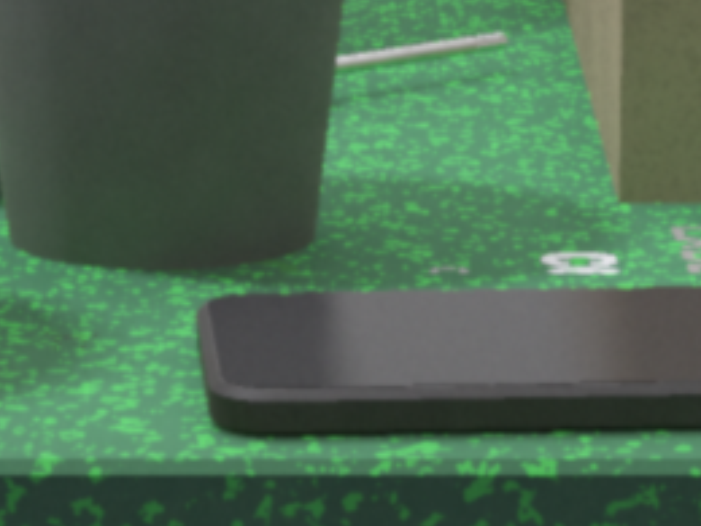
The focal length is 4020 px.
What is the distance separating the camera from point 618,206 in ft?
2.661

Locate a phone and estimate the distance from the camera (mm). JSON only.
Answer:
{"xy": [637, 360], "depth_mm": 655}

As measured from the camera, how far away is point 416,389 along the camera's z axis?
0.638 meters

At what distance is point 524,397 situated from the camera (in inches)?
25.14

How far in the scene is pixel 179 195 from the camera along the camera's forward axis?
75.0 centimetres
